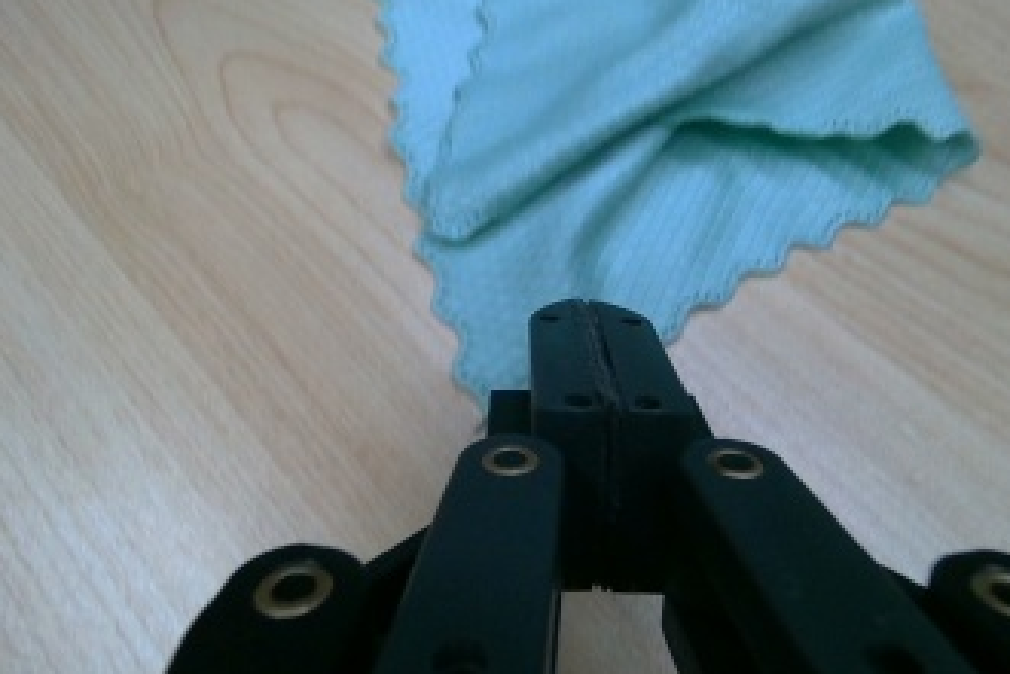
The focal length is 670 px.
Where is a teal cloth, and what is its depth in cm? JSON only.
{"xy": [657, 117], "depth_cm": 14.2}
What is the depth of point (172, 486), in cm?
10.6
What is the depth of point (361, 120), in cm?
14.5
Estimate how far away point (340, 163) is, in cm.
13.9
